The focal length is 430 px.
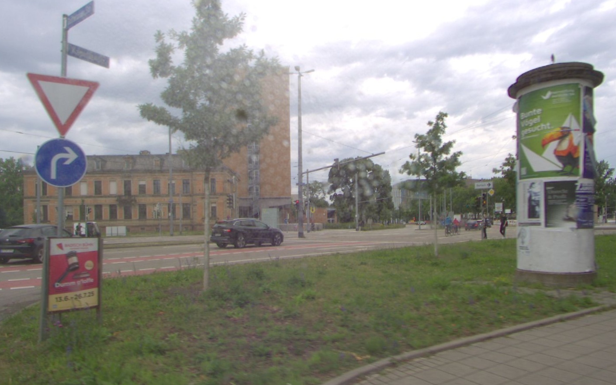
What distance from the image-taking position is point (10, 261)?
51.6ft

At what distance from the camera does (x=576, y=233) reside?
8316 millimetres

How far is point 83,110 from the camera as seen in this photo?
5508 millimetres

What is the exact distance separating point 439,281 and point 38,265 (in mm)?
13725

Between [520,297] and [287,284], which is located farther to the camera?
[287,284]

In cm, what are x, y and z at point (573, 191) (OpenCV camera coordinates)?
(500, 0, 833)

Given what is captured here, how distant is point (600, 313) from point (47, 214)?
278 feet

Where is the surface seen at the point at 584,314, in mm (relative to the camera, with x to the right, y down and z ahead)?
(3818, 1633, 5995)

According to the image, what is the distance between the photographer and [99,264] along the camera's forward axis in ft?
17.8

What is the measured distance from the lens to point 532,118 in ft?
28.9

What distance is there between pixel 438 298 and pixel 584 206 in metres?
3.61

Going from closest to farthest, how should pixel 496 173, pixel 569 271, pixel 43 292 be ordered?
pixel 569 271 < pixel 43 292 < pixel 496 173

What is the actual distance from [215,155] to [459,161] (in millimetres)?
10413

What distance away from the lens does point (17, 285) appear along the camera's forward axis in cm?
1009

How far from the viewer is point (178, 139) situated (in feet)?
26.2

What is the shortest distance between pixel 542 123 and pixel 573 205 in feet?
5.28

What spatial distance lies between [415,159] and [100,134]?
11.9 m

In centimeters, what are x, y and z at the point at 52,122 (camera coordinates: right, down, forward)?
(-341, -89, 565)

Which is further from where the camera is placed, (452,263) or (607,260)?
(607,260)

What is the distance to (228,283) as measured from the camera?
831 centimetres

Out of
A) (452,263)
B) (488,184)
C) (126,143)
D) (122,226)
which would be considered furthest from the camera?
(122,226)

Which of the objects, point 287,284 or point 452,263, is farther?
point 452,263

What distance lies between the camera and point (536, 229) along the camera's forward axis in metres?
8.63
